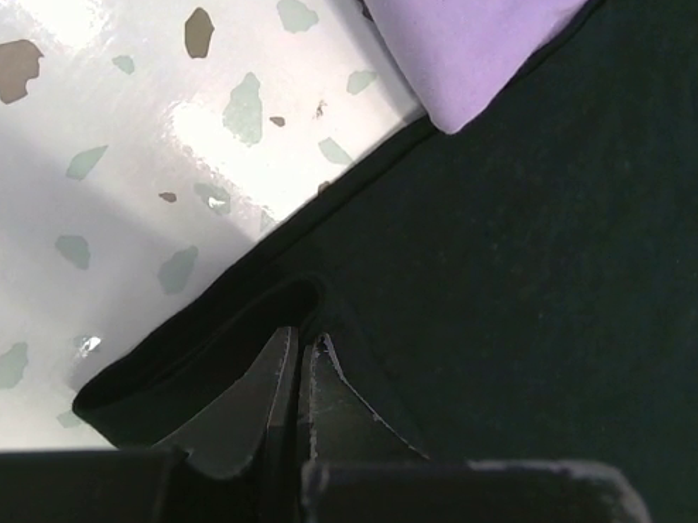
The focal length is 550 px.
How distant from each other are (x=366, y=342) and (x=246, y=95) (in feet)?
0.331

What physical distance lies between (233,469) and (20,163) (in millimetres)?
125

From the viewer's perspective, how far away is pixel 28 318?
0.158 m

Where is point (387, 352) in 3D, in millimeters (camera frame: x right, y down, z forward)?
(15, 35, 216)

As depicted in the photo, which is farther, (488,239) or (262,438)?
(488,239)

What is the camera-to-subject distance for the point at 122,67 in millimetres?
152

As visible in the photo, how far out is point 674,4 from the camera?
231mm

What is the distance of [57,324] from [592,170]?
21.4 cm

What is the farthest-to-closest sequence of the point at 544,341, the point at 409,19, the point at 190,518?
the point at 544,341, the point at 409,19, the point at 190,518

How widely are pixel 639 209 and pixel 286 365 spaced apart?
0.686 ft

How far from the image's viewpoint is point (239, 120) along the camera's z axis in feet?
0.556

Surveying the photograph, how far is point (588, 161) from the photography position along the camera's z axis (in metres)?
0.234

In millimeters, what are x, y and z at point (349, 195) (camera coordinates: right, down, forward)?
(0, -23, 192)

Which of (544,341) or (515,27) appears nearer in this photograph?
(515,27)

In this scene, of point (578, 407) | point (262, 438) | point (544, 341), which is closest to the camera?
point (262, 438)

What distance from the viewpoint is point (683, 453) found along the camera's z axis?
328 mm

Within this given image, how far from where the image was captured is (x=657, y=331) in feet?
0.939

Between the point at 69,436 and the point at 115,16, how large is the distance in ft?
0.420

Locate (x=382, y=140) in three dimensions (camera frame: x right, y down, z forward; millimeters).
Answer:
(12, -42, 193)

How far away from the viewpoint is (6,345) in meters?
0.158

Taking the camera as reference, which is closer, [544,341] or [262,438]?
[262,438]

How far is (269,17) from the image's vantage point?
165 millimetres

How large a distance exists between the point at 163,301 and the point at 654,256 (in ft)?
0.752
